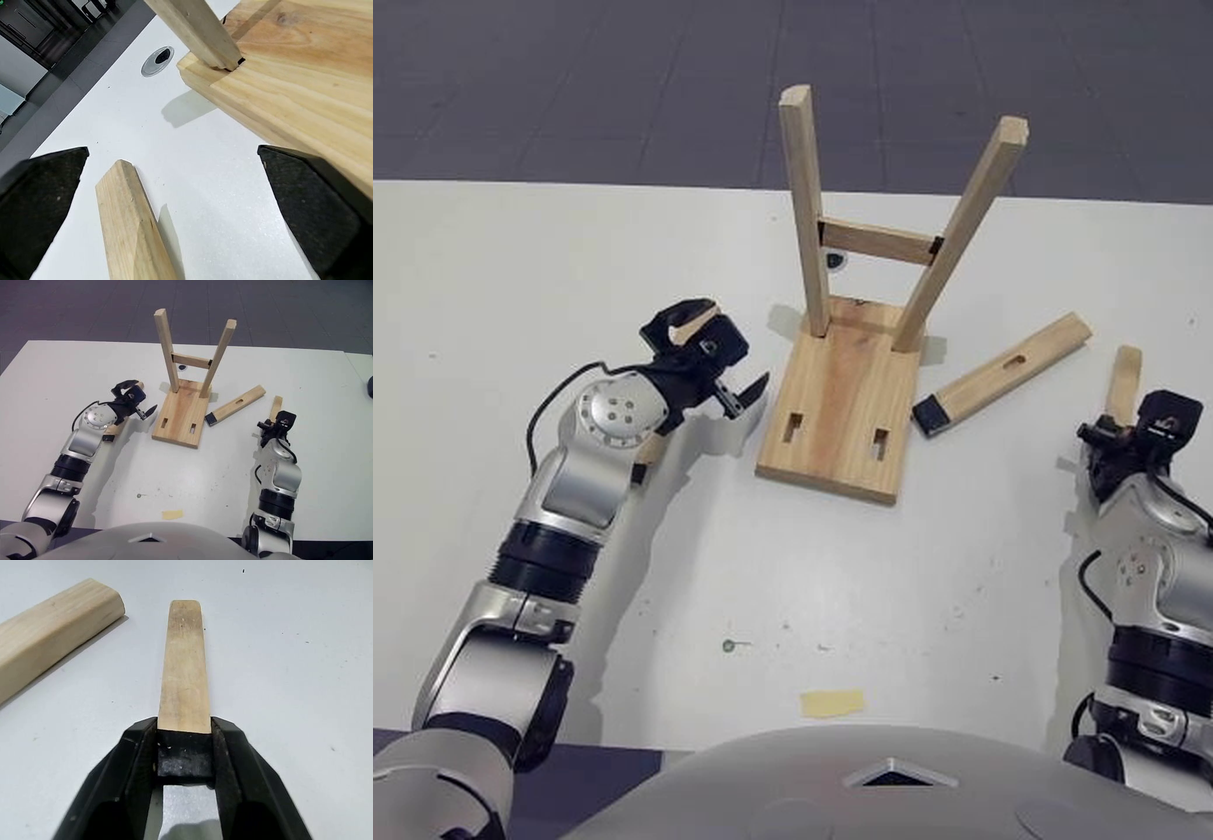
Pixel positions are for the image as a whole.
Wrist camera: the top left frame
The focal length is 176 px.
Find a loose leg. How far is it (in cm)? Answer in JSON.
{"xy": [131, 233], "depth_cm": 12.9}
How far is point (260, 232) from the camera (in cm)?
10.3
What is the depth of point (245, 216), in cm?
11.2
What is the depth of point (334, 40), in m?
0.12
